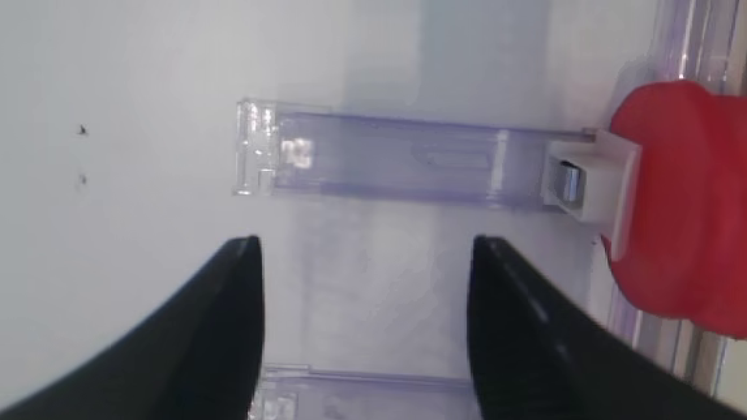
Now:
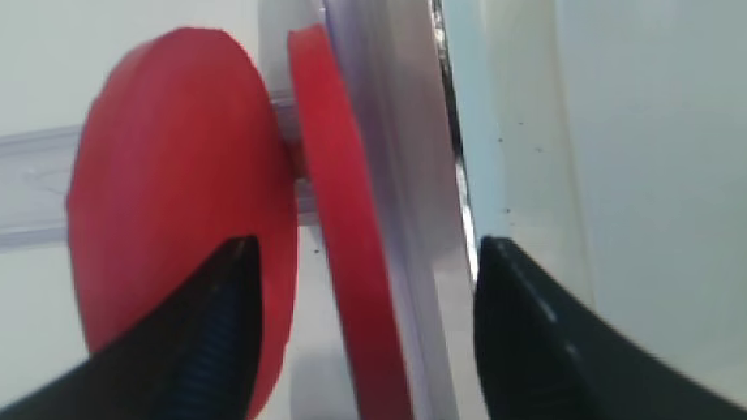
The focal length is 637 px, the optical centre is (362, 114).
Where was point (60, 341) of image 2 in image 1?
[374, 278]
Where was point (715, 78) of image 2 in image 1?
out of view
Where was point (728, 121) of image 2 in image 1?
out of view
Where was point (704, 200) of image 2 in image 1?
out of view
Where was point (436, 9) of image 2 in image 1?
hidden
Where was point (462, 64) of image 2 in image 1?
hidden
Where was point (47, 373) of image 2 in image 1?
[349, 304]
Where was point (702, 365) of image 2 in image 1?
out of view
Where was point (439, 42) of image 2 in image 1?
hidden
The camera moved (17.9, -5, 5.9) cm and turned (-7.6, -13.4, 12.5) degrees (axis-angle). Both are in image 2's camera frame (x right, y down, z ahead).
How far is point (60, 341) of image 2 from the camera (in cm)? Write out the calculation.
In image 1: (374, 278)
Lens distortion: small
With the camera's turn undone = (374, 278) rotated by (7.6, 13.4, -12.5) degrees = (550, 172)
Shift in x = 550 - 60 = 490 px
Pixels from centre = 550 - 362 = 188 px
Depth = (focal length * move right - pixels from centre * move ahead) / shift = (637 * 17.9 - 188 * 5.9) / 490 = (11402.3 - 1109.2) / 490 = 10293.1 / 490 = 21.0 cm
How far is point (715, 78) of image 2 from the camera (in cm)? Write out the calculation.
In image 1: out of view, so can't triangulate
Depth by eye ≈ 15.3 cm
